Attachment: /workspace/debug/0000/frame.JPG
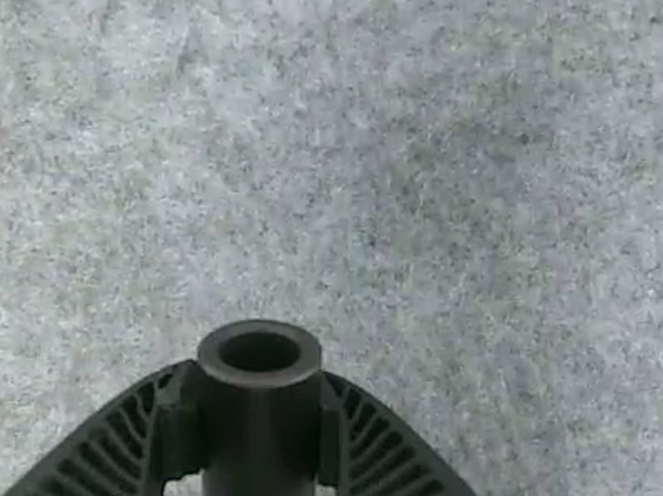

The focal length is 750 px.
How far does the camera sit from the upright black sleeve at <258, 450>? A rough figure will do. The upright black sleeve at <258, 450> sits about 5 inches away.
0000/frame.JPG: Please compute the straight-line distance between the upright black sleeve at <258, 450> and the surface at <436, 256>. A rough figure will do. 5 inches
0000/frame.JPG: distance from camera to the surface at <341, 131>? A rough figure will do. Somewhere near 9 inches.
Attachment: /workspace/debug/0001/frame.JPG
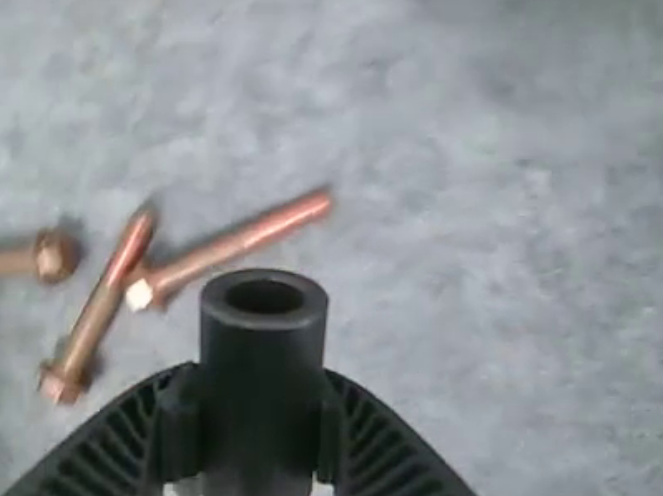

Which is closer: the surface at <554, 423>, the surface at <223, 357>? The surface at <223, 357> is closest.
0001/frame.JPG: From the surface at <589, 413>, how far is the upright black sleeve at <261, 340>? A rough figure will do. Estimated: 7 inches.
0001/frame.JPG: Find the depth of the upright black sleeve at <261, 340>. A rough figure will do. Its depth is about 4 inches.
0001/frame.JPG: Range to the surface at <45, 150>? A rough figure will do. Roughly 11 inches from the viewpoint.
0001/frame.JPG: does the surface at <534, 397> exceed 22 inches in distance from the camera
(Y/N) N
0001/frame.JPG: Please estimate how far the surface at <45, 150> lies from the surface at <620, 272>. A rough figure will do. Around 8 inches, point to point.
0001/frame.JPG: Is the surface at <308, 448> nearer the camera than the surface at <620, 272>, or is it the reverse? The surface at <308, 448>, it seems.
